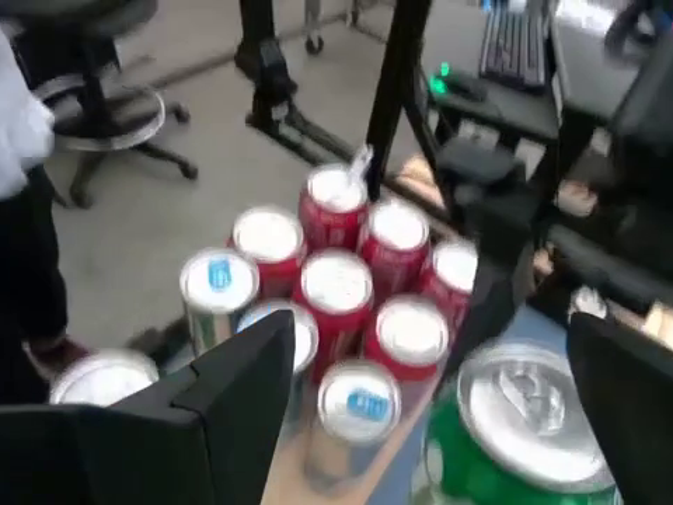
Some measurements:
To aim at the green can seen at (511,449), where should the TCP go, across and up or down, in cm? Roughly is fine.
2 right, 3 down
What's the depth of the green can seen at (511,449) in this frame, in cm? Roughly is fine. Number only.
12
